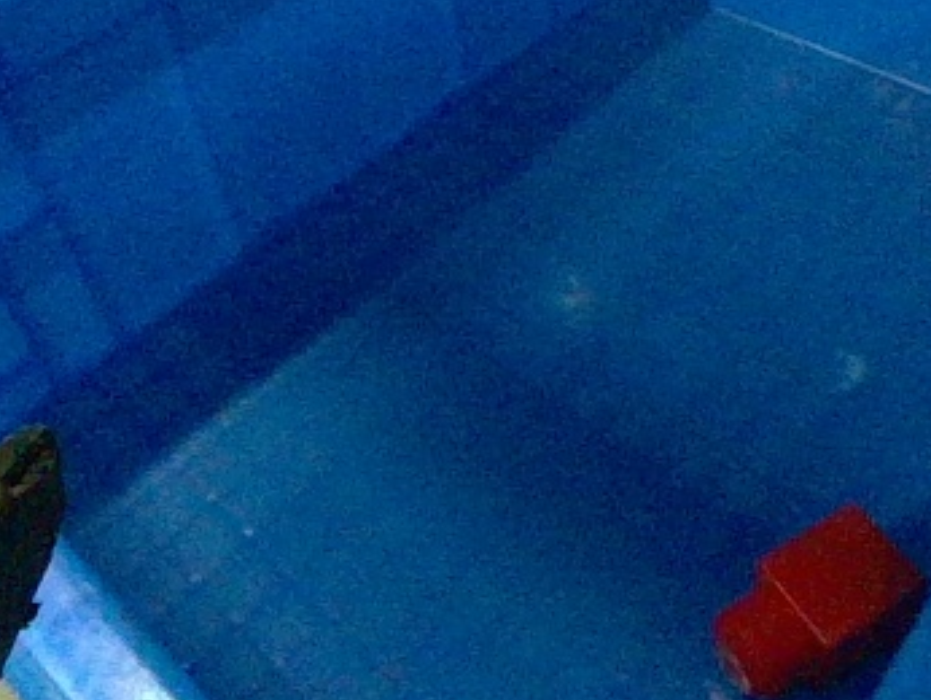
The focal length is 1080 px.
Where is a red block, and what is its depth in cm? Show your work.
Position in the image: (819, 601)
Opposite edges: (724, 668), (900, 550)
Apparent size = sqrt((900 - 724)**2 + (668 - 550)**2) = 212 px
Physical size ~ 6.3 cm
Distance = focal length * physical size / apparent size = 1080 * 6.3 / 212 = 32.1 cm
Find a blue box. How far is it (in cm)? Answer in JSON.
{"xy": [281, 57], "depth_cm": 43.0}
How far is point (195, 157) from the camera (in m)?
0.42
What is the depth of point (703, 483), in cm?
38.0
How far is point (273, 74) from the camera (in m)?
0.43
